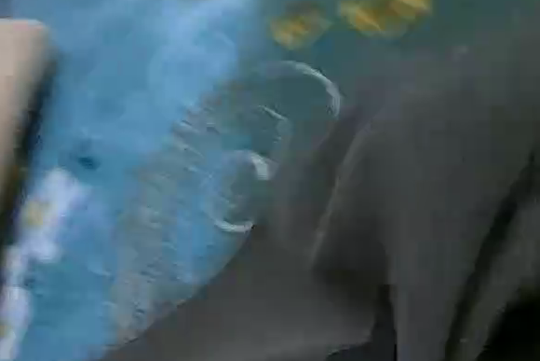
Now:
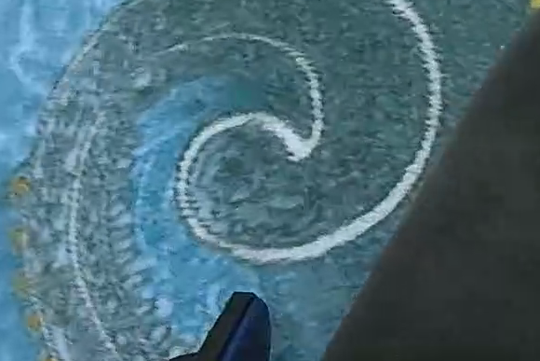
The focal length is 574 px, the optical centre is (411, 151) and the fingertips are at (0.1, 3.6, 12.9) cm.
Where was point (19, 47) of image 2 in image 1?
[172, 93]
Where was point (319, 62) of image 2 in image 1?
[290, 130]
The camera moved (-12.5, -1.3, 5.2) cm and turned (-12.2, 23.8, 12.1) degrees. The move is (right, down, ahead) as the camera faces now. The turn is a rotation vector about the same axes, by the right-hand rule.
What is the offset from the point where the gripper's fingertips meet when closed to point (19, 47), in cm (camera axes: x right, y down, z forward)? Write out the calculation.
Same point in image 1: (172, 93)
Lens distortion: too large to triangulate
Depth by eye ~ 16.6 cm
Right of the camera ~ -13.9 cm
Down from the camera ~ -3.7 cm
From the fingertips = (right, down, depth) - fingertips = (-13.9, -3.7, 16.6) - (0.1, 3.6, 12.9) = (-14.0, -7.3, 3.7) cm
Between the fingers? no
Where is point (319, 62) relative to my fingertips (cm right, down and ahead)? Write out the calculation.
Same point in image 1: (290, 130)
Lens distortion: small
With the camera's turn undone = (290, 130) rotated by (12.2, -23.8, -12.1) degrees = (-26, 48)
Parallax in x = -26 - 319 = -345 px
Pixels from centre = -26 - 411 = -437 px
Depth = (focal length * move right - pixels from centre * move ahead) / parallax = (574 * (-12.5) - (-437) * 5.2) / (-345) = (-7175 - (-2272.4)) / (-345) = -4902.6 / (-345) = 14.2 cm
Right of the camera = (x - centre x) * depth / focal length = (319 - 411) * 14.2 / 574 = -2.3 cm
Down from the camera = (y - centre y) * depth / focal length = (62 - 151) * 14.2 / 574 = -2.2 cm
From the fingertips = (right, down, depth) - fingertips = (-2.3, -2.2, 14.2) - (0.1, 3.6, 12.9) = (-2.4, -5.8, 1.3) cm
Between the fingers? no
